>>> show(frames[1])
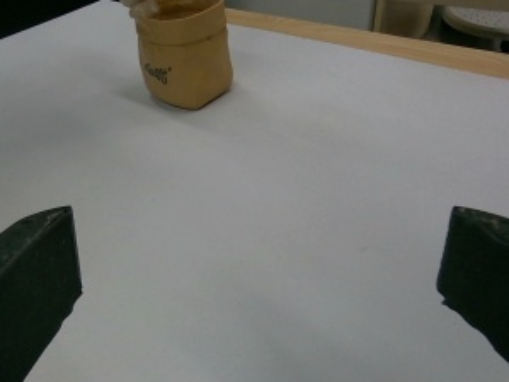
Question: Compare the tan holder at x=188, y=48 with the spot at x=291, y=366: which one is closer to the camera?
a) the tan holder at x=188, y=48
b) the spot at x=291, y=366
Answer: b

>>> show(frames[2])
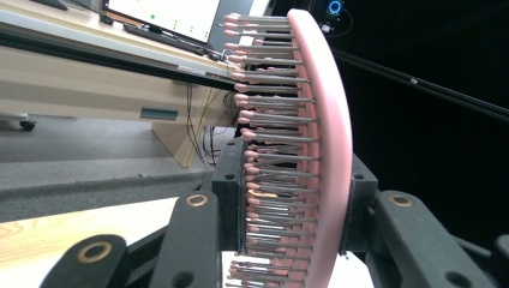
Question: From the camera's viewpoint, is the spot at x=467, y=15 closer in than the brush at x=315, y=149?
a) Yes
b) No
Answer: b

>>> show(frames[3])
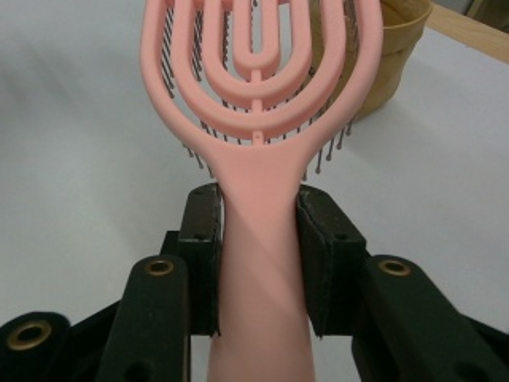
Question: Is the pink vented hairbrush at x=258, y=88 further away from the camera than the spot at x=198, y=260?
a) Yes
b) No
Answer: a

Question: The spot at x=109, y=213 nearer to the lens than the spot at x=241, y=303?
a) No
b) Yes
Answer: a

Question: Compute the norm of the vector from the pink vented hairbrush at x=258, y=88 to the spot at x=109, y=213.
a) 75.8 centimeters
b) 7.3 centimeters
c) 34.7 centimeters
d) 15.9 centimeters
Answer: d

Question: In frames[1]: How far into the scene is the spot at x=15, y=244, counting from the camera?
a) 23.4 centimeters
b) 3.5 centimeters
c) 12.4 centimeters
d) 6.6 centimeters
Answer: d

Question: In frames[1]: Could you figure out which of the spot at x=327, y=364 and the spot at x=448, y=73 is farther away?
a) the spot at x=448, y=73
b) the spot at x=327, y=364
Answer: a

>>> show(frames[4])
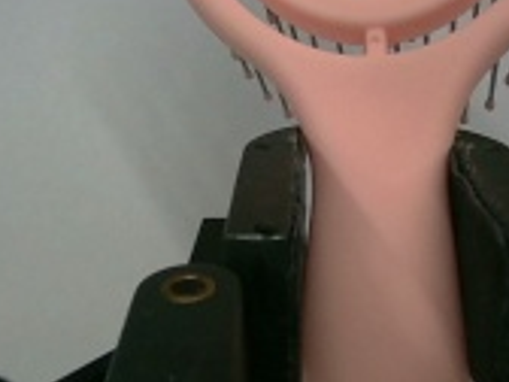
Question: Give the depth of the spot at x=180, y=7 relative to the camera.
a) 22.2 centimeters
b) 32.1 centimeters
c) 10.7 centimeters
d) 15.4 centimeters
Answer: a

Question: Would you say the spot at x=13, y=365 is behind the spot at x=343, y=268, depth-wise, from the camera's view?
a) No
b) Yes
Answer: b

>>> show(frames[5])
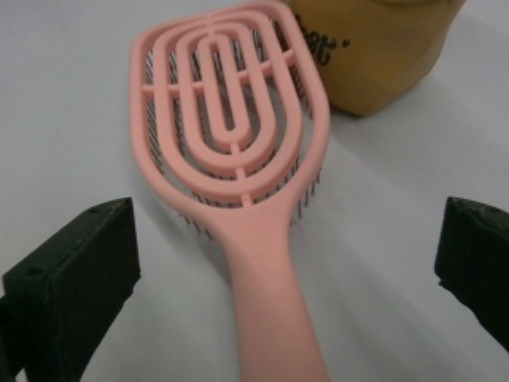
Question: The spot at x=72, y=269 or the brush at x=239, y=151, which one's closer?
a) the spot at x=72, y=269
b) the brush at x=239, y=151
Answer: a

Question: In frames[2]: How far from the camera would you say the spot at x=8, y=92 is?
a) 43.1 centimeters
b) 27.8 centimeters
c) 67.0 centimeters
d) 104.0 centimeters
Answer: d

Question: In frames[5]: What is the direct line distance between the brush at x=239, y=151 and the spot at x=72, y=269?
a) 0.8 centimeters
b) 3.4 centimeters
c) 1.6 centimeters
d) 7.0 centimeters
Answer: d

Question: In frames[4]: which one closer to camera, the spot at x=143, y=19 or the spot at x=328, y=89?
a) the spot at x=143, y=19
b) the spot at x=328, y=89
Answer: b

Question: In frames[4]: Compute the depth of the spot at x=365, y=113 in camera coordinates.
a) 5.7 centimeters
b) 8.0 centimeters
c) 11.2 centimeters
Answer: b

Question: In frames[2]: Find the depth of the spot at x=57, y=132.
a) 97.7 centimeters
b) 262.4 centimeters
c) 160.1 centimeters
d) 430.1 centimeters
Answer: c

